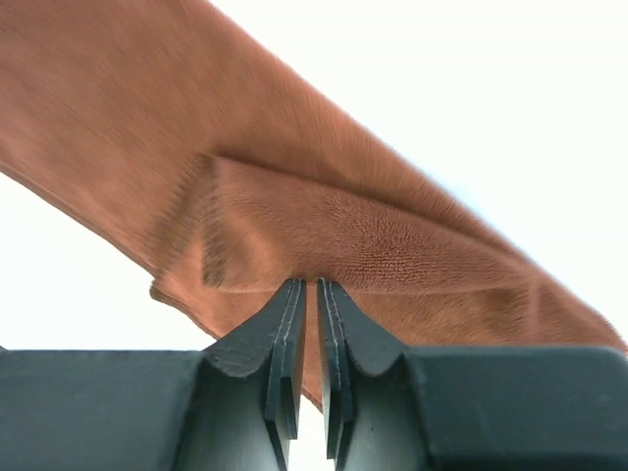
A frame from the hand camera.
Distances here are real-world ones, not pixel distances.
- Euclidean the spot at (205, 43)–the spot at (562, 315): 7.6 inches.
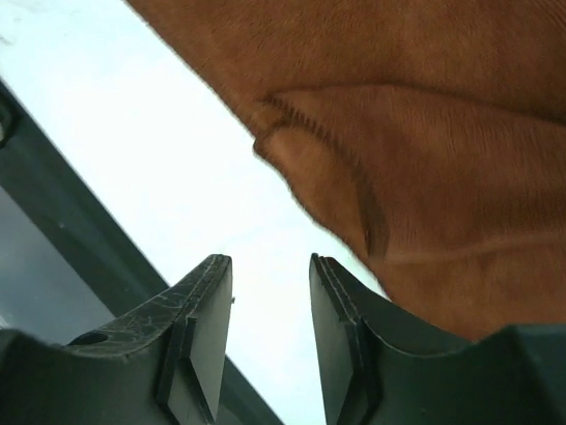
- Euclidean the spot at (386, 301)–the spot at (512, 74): 4.4 inches.
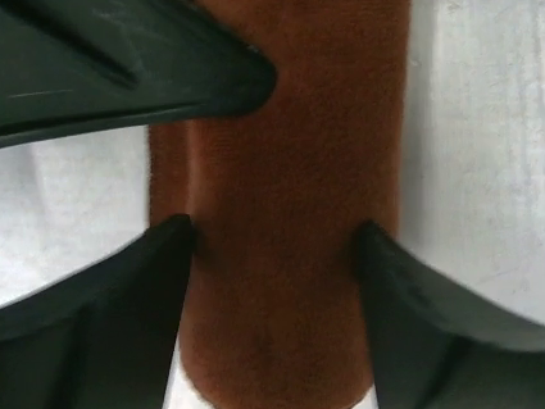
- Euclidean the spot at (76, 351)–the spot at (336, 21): 3.9 inches.
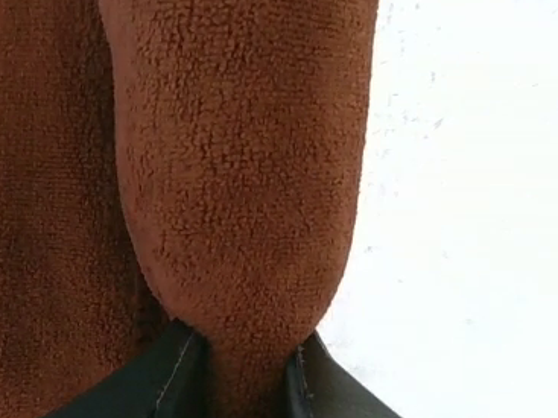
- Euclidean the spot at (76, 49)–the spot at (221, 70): 1.8 inches.
